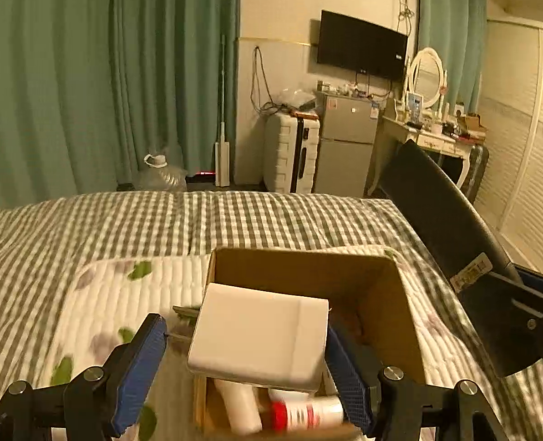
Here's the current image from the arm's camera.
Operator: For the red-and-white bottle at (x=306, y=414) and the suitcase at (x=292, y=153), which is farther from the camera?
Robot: The suitcase is further away.
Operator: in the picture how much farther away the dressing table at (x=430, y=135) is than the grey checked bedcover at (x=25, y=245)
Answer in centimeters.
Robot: 139.3 centimeters.
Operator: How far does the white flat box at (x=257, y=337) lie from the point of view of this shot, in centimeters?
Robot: About 9.9 centimeters.
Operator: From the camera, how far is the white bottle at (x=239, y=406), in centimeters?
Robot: The white bottle at (x=239, y=406) sits about 24.1 centimeters away.
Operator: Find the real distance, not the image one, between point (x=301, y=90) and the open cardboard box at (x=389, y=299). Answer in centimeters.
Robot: Around 175.2 centimeters, point to point.
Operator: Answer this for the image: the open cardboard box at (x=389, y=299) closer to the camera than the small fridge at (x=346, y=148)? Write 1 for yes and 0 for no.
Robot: 1
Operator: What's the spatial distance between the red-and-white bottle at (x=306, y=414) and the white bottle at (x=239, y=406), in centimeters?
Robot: Around 7.1 centimeters, point to point.
